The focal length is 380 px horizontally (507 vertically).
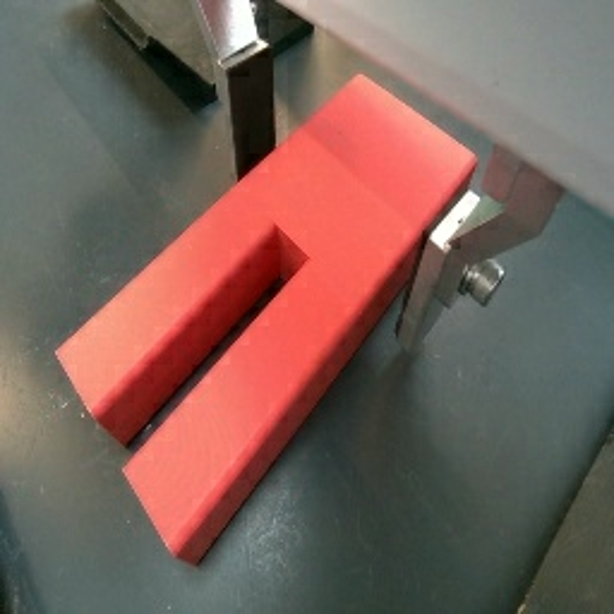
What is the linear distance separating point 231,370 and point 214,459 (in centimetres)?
2.0

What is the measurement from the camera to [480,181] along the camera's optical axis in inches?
7.12

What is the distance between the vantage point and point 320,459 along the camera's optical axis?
0.12 meters

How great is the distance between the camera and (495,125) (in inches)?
3.11

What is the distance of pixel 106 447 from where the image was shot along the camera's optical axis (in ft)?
0.42

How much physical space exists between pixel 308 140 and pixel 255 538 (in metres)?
0.11

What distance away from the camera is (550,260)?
15.9 cm

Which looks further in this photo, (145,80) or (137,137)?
(145,80)

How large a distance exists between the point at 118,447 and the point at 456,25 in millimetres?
133

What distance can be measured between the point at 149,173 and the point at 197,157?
0.02 m

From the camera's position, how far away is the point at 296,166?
0.482 ft

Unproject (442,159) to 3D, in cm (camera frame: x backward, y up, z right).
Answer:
(-14.9, 4.5, 5.7)

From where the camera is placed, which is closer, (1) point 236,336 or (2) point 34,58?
(1) point 236,336

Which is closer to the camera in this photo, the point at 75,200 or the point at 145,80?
the point at 75,200

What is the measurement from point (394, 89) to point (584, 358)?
0.447 feet

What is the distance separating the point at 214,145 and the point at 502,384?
0.500 ft

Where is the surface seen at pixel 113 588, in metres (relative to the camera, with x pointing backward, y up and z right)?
(-0.110, -0.062, -0.055)

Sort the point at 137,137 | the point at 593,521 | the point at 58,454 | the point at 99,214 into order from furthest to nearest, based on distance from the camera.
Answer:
the point at 137,137, the point at 99,214, the point at 58,454, the point at 593,521

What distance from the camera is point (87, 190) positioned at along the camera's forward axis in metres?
0.18

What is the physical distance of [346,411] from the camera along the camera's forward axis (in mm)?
132

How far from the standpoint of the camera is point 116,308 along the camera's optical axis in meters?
0.12

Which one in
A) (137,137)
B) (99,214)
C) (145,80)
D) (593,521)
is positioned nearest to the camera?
(593,521)

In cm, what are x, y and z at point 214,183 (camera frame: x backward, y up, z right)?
(-17.8, 4.5, -4.0)
